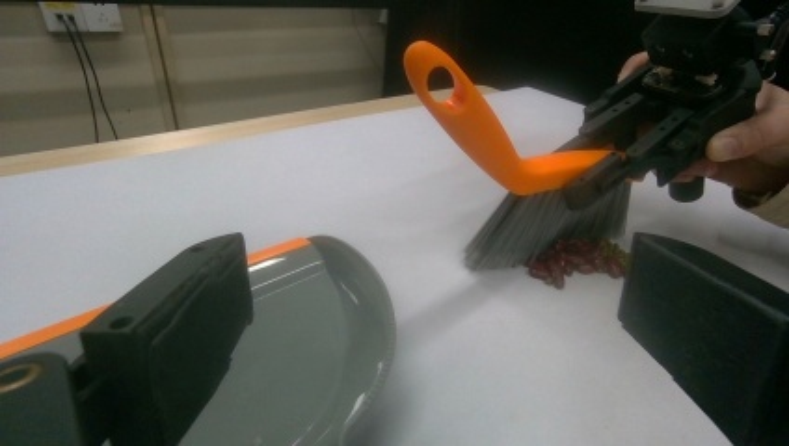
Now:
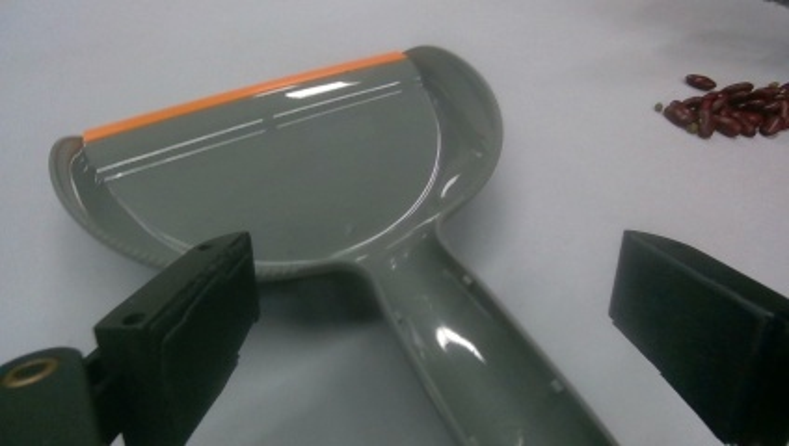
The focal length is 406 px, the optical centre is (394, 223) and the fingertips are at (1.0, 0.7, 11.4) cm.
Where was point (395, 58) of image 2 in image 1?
[303, 244]
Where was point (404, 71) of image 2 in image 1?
[312, 255]
